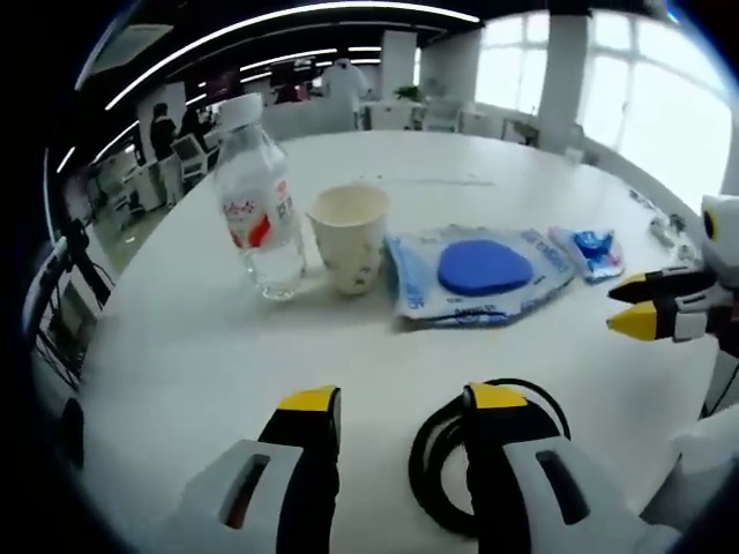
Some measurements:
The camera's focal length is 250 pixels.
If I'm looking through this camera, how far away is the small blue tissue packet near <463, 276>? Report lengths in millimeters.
225 millimeters
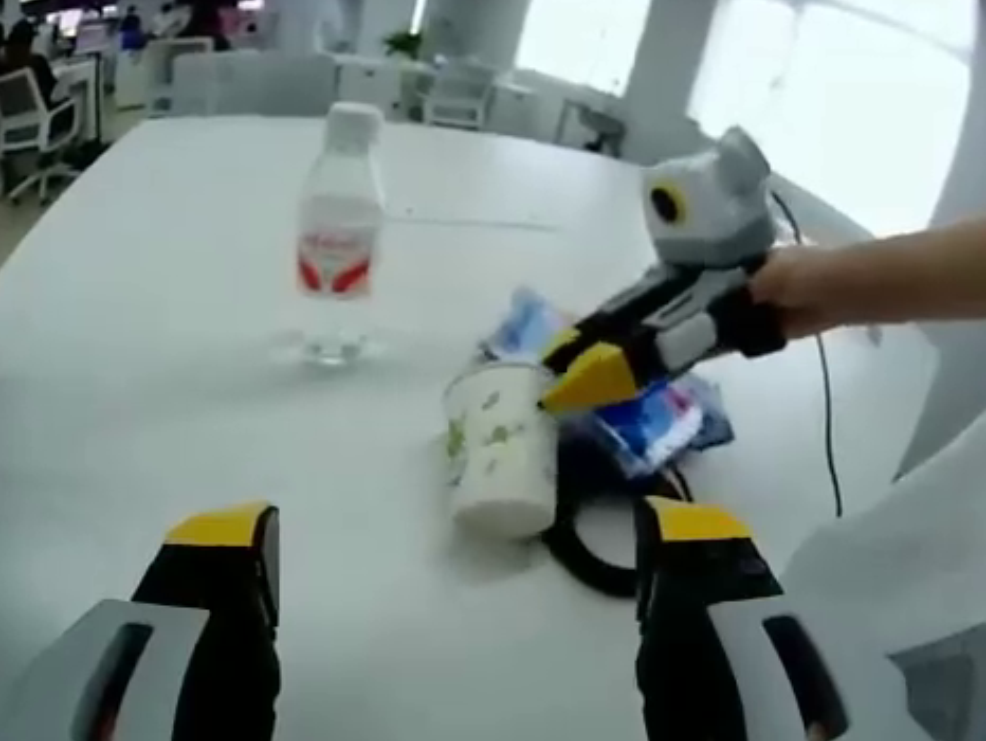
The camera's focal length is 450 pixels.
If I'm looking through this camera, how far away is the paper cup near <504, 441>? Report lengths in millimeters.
215 millimeters
